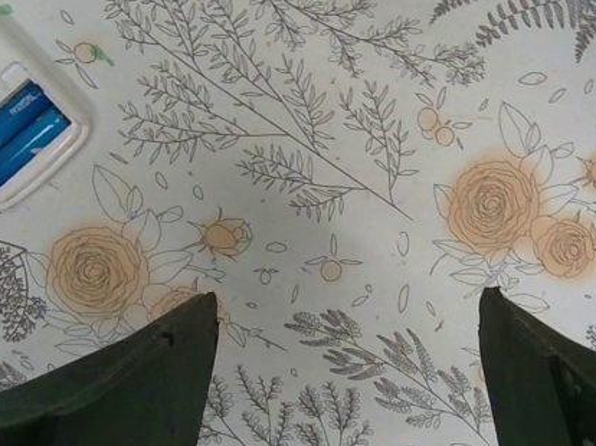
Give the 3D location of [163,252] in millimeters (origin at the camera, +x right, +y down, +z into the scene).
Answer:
(-56, 12, 243)

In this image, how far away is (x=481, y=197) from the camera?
0.797ft

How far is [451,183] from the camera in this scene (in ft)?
0.79

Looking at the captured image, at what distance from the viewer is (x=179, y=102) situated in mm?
235

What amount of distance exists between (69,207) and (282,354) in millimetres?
108

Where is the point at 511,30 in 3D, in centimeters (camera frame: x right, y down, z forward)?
(9.1, -8.2, 23.4)

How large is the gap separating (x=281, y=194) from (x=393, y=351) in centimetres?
8.6

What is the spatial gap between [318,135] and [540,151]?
98 millimetres

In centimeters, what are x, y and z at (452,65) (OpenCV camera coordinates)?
(6.6, -6.7, 23.5)

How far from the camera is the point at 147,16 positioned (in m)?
0.23

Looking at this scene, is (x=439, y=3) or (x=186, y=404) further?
(x=439, y=3)

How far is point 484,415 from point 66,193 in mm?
209

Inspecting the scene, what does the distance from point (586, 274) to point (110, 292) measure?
0.21 metres

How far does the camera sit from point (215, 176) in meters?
0.24

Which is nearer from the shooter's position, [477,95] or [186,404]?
[186,404]

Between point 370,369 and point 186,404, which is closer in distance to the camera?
point 186,404

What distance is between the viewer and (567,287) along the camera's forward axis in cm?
24.9

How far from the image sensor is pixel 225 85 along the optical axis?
23.5 centimetres

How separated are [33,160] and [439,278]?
17.1 cm

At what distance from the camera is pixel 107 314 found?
0.806 feet

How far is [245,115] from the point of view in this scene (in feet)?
0.78
